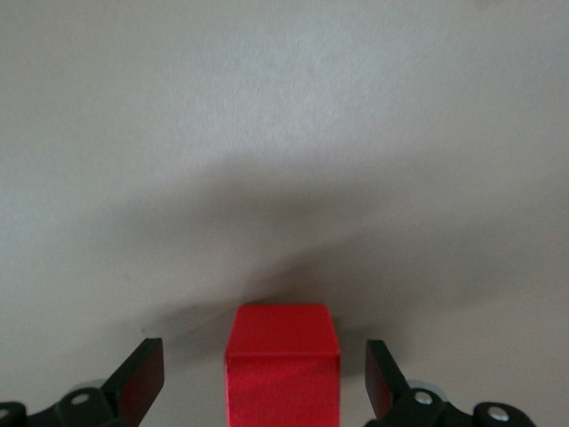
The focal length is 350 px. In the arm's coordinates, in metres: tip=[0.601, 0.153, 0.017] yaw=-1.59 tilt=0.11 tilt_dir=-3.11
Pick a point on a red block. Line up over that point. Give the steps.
Red block: pixel (282, 365)
Where the gripper would land: (265, 347)
Gap right in the picture ≈ 0.008 m
Gap up in the picture ≈ 0.008 m (measured in the arm's xy plane; from this camera angle, the point appears below the landing spot)
Picture right, in the arm's axes = (cos(yaw), sin(yaw)) = (cos(-1.59), sin(-1.59)) = (-0.019, -1.000)
Picture up, in the arm's axes = (-sin(yaw), cos(yaw)) = (1.000, -0.019)
Move = gap right * picture right + gap up * picture up = 0.008 * (-0.019, -1.000) + 0.008 * (1.000, -0.019) = (0.008, -0.008) m
Goal = tip + move = (0.601, 0.153) + (0.008, -0.008) = (0.609, 0.145) m
Length of the move = sqrt(0.008^2 + (-0.008)^2) = 0.011 m
Lined up before moving (within 0.02 m)? 0.011 < 0.02, so yes
